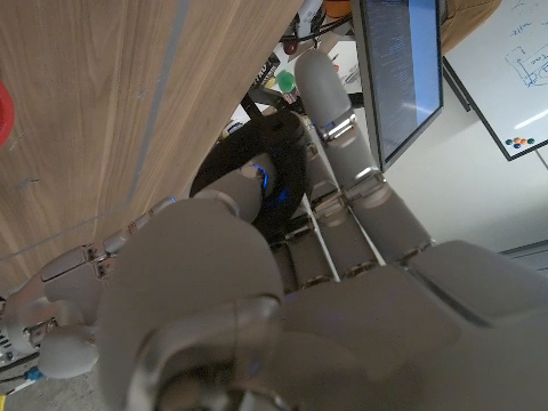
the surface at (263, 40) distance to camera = 50.9 cm.
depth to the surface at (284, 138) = 12.0 cm.
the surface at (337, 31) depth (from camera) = 108.3 cm.
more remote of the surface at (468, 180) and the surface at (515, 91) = The surface at (468, 180).
